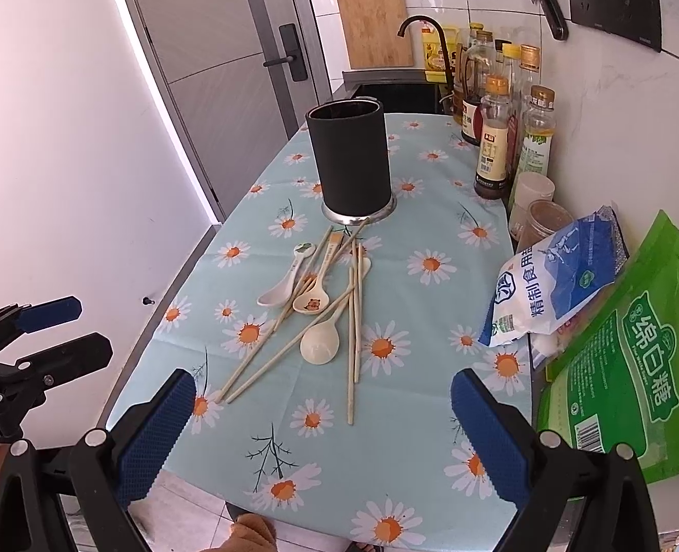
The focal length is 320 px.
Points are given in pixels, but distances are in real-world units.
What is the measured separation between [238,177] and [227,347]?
1.573 m

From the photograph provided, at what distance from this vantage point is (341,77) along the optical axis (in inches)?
45.61

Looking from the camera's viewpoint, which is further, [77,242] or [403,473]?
[77,242]

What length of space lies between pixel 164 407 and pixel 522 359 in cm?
32.4

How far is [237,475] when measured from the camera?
24.7cm

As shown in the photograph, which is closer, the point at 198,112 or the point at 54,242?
the point at 54,242

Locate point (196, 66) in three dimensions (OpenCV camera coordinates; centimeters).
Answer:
(-69.2, -105.7, 119.5)

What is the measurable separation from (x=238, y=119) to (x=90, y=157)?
2.550 ft

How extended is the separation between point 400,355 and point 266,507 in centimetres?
20.2

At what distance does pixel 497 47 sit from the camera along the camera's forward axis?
1.311ft

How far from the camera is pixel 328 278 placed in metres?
0.405

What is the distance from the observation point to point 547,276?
0.268m

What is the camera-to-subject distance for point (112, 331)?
129.7 cm

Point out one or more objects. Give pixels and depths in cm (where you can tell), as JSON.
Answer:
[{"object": "green sugar bag", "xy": [632, 350]}, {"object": "blue-white salt bag", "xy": [554, 283], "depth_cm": 25.9}, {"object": "black cylindrical utensil holder", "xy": [353, 161], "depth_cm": 40.2}, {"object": "daisy-print tablecloth", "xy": [405, 432], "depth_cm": 26.0}]

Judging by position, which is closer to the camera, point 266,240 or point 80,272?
point 266,240

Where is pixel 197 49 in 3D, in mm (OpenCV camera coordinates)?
(-667, -1114, 1121)

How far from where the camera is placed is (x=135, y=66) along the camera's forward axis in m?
1.132

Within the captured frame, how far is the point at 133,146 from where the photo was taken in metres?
1.283
